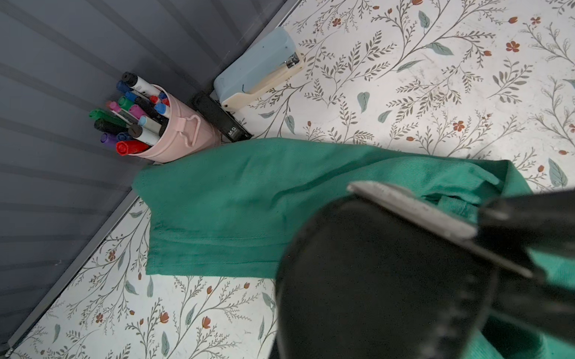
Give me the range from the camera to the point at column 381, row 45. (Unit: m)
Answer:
0.372 m.
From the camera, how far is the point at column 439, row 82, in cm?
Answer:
33.6 cm.
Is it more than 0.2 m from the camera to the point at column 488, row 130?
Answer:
Yes.
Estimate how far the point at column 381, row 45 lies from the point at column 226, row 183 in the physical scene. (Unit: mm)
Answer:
313 mm.
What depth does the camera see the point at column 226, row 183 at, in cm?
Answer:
38.6 cm.
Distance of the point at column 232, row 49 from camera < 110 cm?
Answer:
Yes.
